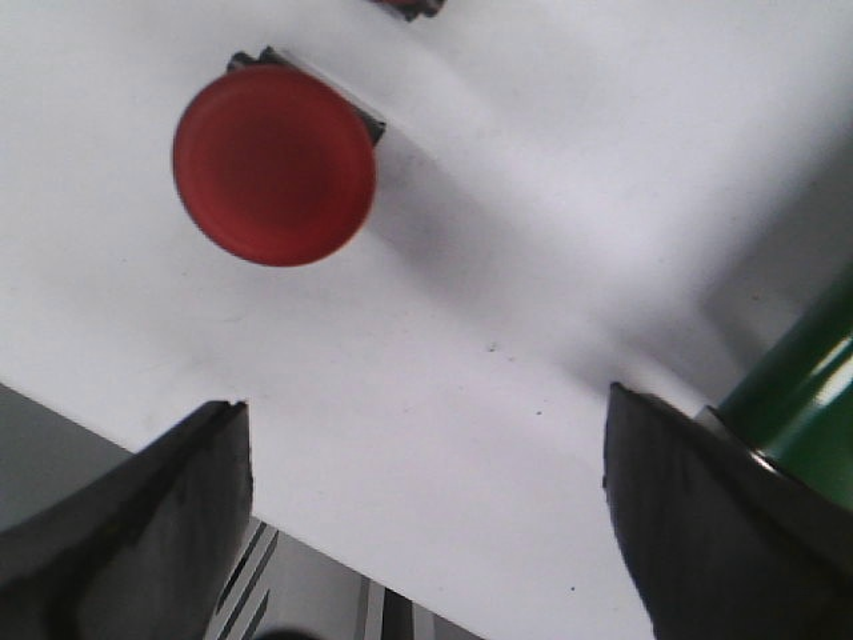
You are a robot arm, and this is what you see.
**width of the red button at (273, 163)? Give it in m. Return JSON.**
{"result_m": 0.038}

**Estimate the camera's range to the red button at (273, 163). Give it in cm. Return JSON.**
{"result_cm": 12.4}

